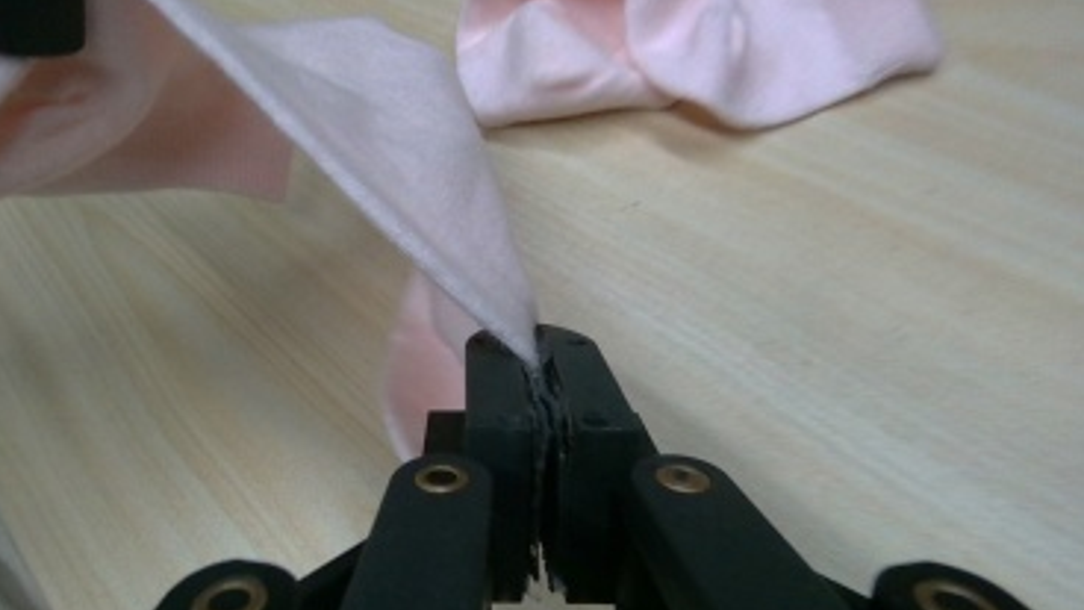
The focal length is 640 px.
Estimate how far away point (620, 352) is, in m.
0.141
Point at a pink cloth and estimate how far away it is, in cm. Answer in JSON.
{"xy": [764, 51], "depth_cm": 16.1}
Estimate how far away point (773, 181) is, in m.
0.152
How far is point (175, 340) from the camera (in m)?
0.175
